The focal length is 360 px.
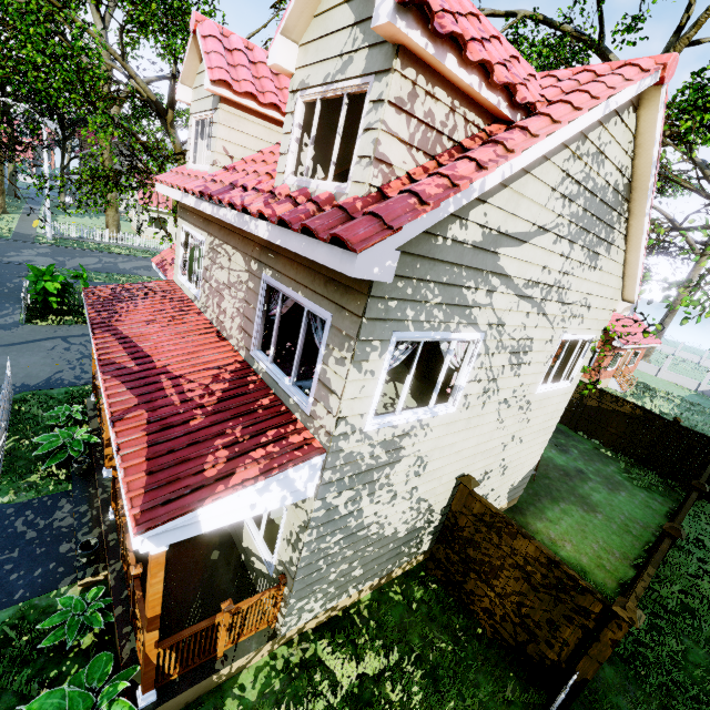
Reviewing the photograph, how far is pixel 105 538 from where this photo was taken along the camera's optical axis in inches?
248

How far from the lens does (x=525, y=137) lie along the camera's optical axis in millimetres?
3867

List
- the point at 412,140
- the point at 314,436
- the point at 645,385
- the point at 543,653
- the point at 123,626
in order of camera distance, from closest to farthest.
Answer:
the point at 412,140
the point at 314,436
the point at 123,626
the point at 543,653
the point at 645,385

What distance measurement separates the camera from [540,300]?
241 inches

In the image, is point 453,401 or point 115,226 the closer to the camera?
point 453,401

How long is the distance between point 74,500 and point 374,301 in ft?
24.5

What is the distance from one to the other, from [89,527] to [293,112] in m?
7.89

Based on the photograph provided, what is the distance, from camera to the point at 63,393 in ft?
34.2

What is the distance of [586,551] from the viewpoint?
953 centimetres

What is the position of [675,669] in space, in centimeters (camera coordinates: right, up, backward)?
(630, -619, -698)

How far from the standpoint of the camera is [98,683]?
14.5 ft

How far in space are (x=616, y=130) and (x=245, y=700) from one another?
32.3 ft

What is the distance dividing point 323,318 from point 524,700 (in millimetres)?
7109

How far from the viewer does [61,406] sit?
9.31 meters

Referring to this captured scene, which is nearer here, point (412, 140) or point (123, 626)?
point (412, 140)

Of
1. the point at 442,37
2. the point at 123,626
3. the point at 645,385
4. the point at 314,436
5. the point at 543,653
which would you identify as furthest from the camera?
the point at 645,385

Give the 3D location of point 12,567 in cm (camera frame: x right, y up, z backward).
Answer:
(-572, -355, -593)

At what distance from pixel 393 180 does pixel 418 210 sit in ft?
2.57

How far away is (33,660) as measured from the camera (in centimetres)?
493

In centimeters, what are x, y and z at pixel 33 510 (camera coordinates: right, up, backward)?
(-626, -304, -691)

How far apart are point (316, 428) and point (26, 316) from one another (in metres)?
16.5

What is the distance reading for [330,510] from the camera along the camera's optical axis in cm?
493
